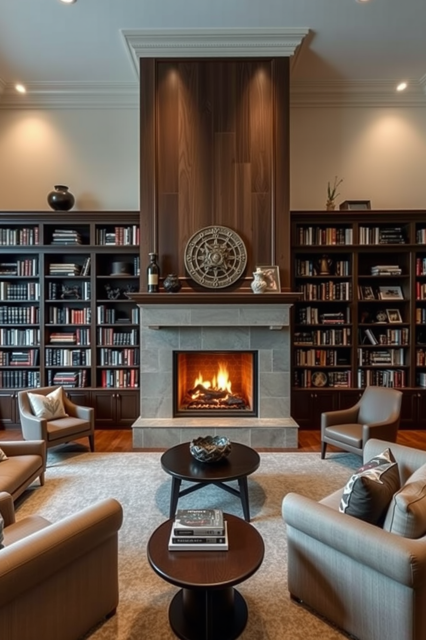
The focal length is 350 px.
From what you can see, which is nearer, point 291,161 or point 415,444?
point 415,444

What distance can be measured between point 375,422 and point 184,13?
15.6 feet

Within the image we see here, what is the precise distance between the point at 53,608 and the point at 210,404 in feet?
9.85

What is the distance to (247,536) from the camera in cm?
176

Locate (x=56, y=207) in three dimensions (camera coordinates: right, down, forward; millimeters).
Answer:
(-2107, -1506, 4672)

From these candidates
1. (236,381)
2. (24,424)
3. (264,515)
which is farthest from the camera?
(236,381)

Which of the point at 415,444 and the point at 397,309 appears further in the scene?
the point at 397,309

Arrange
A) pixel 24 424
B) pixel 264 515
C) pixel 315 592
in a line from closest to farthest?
pixel 315 592 → pixel 264 515 → pixel 24 424

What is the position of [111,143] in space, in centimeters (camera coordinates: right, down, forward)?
(-146, -254, 500)

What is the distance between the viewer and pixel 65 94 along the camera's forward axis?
493 centimetres

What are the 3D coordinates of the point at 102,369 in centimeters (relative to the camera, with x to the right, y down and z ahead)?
(-153, 68, 480)

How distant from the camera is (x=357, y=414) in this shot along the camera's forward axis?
3.85 metres

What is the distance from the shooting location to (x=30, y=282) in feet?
15.8

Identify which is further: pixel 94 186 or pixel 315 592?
pixel 94 186

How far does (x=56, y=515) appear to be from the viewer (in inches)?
107

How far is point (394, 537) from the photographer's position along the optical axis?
1.48 metres

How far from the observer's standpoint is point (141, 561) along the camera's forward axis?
2.20m

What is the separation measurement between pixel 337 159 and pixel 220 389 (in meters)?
3.68

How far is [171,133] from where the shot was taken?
4.16 metres

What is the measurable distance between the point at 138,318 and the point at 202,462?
8.46 ft

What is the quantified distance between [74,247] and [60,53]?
2314 millimetres

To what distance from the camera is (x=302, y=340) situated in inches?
190

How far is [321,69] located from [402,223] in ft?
7.47
